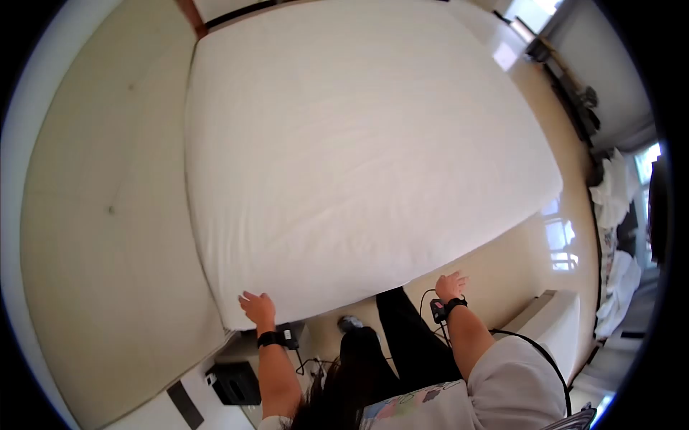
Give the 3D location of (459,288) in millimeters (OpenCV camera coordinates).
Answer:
(409, 242, 582)

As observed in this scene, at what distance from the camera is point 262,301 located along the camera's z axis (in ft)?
1.88

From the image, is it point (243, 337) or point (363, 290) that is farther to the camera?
point (243, 337)

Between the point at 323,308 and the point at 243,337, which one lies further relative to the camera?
the point at 243,337

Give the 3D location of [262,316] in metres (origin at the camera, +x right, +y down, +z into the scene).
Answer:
(-0.182, 0.282, 0.529)

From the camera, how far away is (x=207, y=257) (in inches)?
27.64

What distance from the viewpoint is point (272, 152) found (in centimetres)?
81.1

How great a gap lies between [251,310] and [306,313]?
0.659 feet

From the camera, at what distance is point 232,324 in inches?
27.15

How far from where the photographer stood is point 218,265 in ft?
2.28

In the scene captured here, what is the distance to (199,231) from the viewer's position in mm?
719

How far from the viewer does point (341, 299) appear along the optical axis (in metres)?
0.69

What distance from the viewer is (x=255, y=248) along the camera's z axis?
70.3 cm

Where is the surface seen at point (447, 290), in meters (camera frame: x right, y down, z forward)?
(0.349, 0.232, 0.561)

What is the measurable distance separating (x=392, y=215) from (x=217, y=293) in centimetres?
67.6

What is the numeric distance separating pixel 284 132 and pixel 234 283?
616 mm

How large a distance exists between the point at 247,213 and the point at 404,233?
545mm

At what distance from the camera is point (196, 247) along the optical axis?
27.91 inches

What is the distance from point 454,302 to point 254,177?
2.474ft

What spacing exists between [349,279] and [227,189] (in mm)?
540
